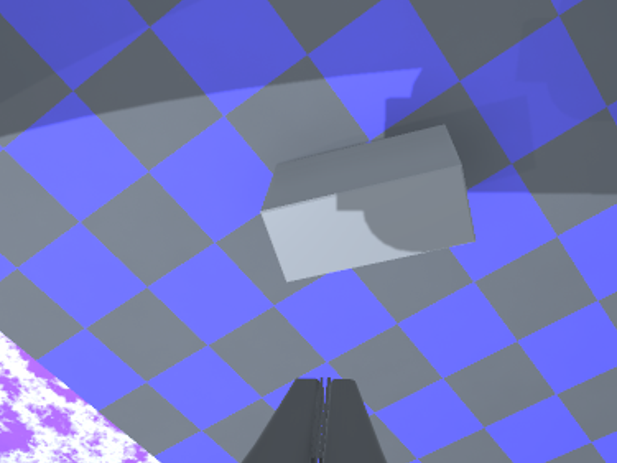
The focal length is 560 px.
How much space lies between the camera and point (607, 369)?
341mm

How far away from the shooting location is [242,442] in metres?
0.396

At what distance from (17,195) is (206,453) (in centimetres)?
21.3

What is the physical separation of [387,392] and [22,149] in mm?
255

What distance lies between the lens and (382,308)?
13.08 inches

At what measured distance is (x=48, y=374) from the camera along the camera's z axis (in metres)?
1.666

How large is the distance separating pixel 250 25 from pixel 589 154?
18.0 cm

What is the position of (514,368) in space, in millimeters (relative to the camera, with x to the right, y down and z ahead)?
(129, 85, 346)

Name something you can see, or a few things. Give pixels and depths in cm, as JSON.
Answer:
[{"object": "block", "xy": [367, 205], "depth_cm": 23.9}]

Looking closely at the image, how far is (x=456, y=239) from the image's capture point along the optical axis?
0.801 ft

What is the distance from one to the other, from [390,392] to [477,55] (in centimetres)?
21.7

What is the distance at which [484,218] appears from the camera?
0.297m

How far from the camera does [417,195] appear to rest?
0.235 m

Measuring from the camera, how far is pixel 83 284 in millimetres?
340

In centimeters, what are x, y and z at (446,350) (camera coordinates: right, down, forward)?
(8.5, 7.3, 34.3)
